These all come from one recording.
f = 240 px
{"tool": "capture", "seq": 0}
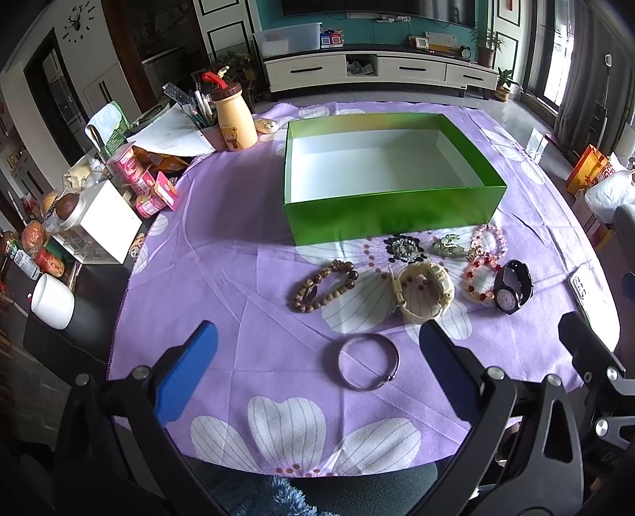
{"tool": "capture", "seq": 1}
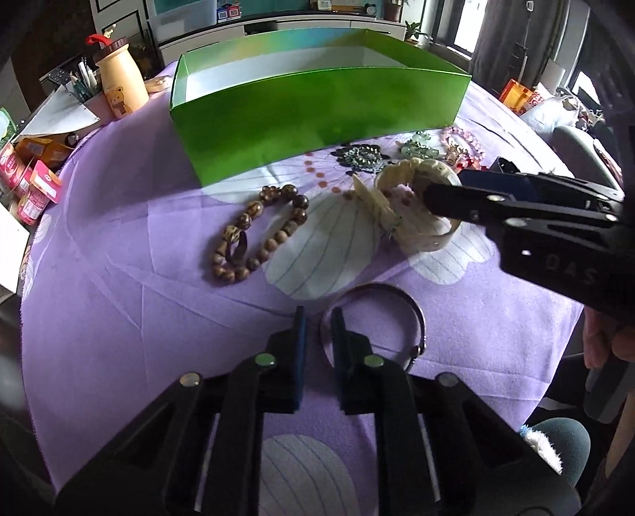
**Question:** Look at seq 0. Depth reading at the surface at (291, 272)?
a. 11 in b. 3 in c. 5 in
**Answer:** a.

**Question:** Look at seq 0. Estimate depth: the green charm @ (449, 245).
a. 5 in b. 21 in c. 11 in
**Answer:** c.

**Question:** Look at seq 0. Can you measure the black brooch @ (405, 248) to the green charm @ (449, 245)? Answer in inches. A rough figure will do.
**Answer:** 2 in

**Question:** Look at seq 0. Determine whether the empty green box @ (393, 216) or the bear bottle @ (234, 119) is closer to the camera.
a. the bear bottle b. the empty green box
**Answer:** b.

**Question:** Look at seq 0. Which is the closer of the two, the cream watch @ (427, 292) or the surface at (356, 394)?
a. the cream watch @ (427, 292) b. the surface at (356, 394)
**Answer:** b.

